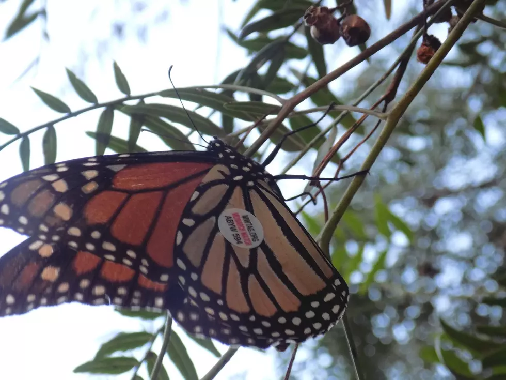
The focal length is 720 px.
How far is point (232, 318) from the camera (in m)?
0.140
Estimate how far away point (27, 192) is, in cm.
13.1
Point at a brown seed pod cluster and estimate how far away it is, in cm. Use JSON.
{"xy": [335, 26], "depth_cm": 14.5}
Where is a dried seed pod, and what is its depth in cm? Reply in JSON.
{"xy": [322, 24], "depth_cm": 14.5}
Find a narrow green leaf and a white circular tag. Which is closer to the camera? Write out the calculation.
Narrow green leaf: at (175, 116), depth ≈ 15.1 cm
White circular tag: at (240, 228), depth ≈ 13.1 cm
Comparison: 13.1 < 15.1
Closer: white circular tag
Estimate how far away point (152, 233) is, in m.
0.142
